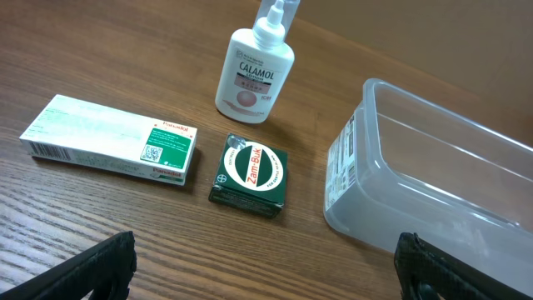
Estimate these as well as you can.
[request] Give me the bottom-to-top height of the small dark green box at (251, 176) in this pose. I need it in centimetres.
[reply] I'd say 2.7 centimetres.
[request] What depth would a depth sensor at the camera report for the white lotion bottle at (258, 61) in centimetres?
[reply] 24.6 centimetres.
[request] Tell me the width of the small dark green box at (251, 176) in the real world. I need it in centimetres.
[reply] About 6.0 centimetres across.
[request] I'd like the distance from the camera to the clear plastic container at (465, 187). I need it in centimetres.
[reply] 33.4 centimetres.
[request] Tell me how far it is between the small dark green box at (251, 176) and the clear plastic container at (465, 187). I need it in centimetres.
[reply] 28.1 centimetres or so.
